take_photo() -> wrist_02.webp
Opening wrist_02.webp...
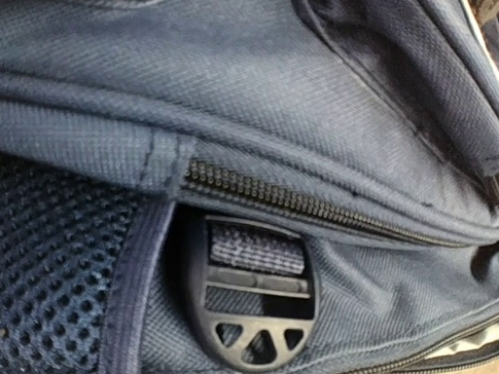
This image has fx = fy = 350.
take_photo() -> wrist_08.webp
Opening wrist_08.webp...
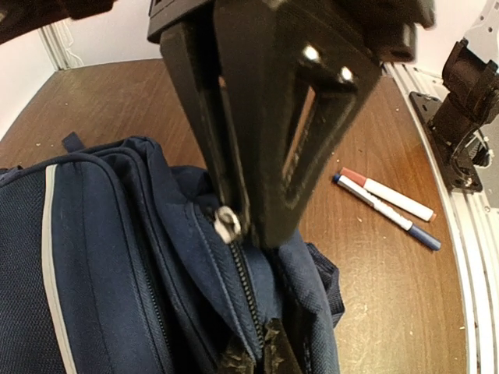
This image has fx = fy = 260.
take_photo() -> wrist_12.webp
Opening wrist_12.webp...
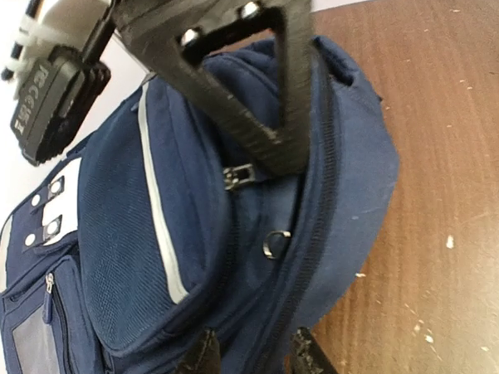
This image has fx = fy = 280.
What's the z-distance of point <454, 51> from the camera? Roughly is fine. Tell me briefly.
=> Around 0.22m.
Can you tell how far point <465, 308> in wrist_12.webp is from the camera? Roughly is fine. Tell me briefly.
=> I'd say 0.13m.
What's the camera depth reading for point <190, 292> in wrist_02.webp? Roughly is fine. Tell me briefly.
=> Somewhere near 0.07m.
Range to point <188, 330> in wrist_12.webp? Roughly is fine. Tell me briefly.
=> 0.11m or so.
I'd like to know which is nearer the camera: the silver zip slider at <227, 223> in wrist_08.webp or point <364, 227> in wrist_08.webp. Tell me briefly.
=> The silver zip slider at <227, 223> in wrist_08.webp is nearer.
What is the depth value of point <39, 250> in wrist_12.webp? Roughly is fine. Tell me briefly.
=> Roughly 0.21m.
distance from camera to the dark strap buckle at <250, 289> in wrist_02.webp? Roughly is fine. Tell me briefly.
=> It's 0.07m away.
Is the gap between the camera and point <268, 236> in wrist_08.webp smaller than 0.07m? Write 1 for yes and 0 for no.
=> 0
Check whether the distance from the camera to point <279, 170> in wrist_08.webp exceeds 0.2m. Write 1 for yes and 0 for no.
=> 0
